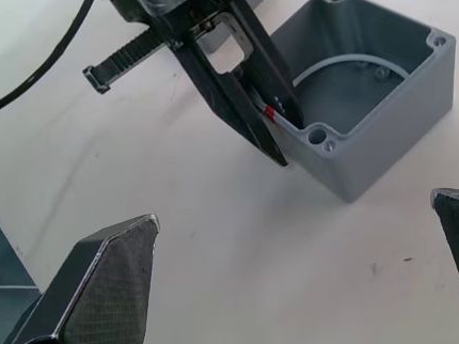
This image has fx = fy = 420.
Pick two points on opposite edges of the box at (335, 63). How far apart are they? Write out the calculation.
Physical size ≈ 8.7 cm
Edge pixels: (289, 17), (416, 144)
Size in the image = √((416 − 289)² + (144 − 17)²) = 180 px
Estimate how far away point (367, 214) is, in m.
0.19
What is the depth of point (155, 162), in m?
0.24
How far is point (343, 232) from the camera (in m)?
0.19
